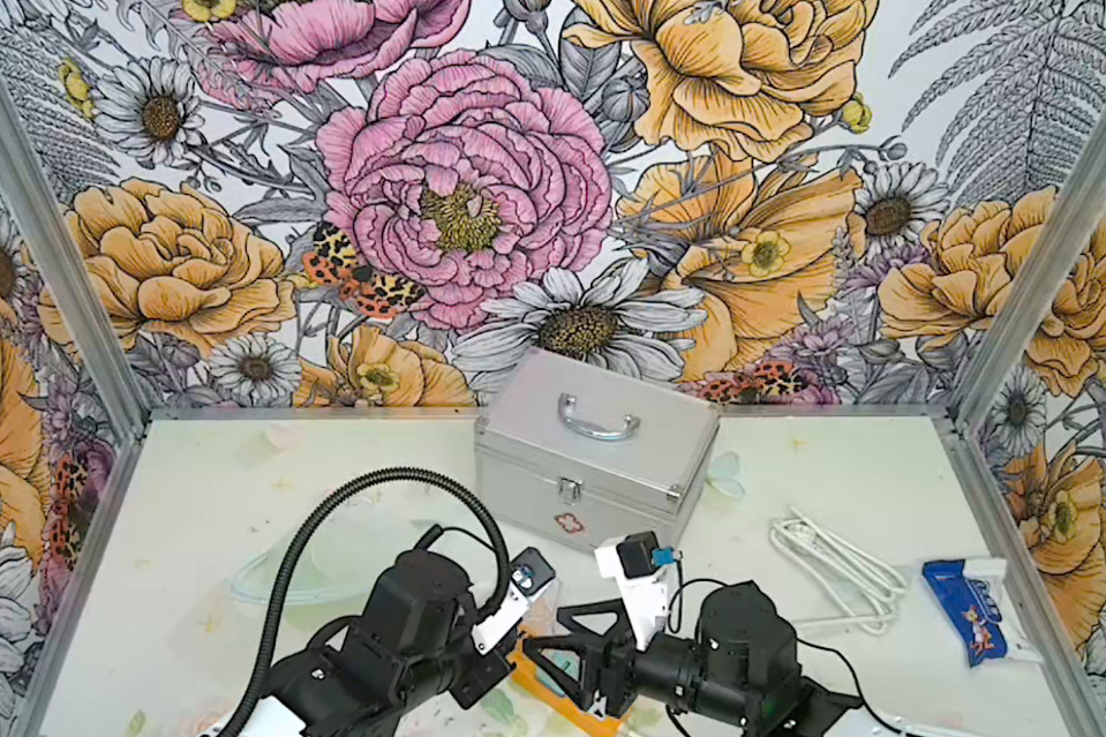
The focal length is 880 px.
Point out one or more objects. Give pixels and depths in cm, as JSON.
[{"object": "blue snack packet", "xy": [972, 607], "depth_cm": 99.7}, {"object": "white power strip cable", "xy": [865, 591], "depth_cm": 103.1}]
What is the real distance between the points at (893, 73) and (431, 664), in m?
0.77
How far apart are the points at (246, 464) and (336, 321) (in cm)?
23.4
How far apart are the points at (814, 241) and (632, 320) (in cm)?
24.1
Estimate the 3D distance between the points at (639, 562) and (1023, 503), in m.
0.73
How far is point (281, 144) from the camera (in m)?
0.97
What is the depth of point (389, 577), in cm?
60.8
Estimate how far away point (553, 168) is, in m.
0.99
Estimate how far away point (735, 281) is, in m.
1.11
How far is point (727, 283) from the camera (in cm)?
111.3
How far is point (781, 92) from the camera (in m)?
0.93
